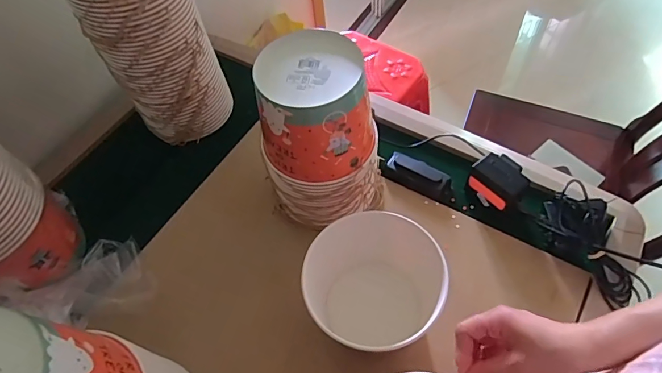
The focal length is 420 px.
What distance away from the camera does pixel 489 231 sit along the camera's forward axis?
2.087ft

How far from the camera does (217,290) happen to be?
24.21 inches

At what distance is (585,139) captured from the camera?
114.3 centimetres

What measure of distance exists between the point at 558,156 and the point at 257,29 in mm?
921

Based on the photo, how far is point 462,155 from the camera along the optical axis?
71.5 cm

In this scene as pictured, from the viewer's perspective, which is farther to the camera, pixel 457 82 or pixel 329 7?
pixel 457 82

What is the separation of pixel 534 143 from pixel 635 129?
0.764ft

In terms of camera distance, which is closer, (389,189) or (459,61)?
(389,189)

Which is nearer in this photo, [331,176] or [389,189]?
[331,176]

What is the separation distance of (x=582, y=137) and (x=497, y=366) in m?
0.977

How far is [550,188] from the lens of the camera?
26.12 inches

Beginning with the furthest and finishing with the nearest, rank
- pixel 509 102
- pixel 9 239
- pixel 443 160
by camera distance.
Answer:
1. pixel 509 102
2. pixel 443 160
3. pixel 9 239

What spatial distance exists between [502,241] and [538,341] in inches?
10.68

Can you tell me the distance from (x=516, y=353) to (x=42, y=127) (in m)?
0.833

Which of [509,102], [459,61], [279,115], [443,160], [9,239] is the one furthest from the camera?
[459,61]

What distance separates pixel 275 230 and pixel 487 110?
0.780 m

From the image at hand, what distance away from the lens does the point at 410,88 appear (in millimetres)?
1051

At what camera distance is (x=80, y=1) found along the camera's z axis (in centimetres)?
55.5

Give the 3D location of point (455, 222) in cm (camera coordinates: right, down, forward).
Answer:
(19.2, 5.6, 64.8)

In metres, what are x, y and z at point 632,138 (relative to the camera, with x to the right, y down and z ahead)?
(0.777, -0.124, 1.083)

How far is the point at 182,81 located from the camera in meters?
0.681

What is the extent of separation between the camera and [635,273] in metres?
0.564

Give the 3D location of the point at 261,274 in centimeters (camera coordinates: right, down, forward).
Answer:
(-10.5, 13.3, 63.1)
